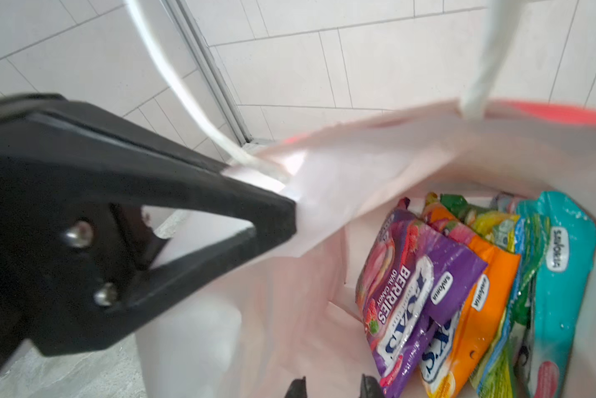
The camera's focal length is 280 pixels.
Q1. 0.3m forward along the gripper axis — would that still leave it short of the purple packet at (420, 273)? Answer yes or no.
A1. No

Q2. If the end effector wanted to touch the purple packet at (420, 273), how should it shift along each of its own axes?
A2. In the end effector's own frame, reaching the purple packet at (420, 273) takes a move of 6.3cm to the right, 3.7cm down and 11.5cm forward.

